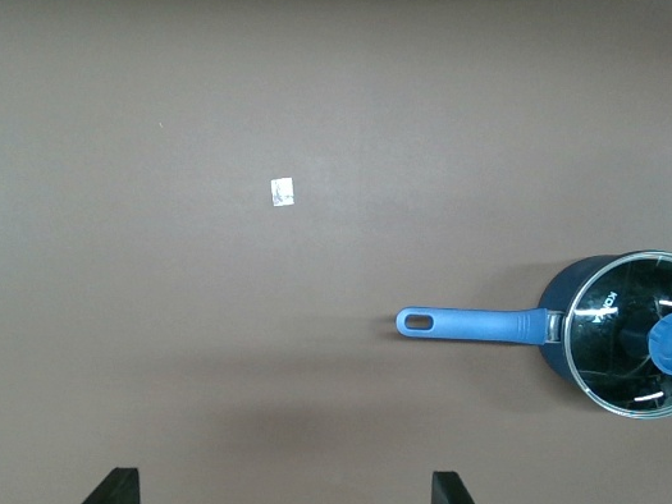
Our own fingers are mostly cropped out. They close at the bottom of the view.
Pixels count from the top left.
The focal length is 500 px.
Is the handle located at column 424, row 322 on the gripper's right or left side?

right

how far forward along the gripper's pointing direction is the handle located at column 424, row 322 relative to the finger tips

about 348 mm

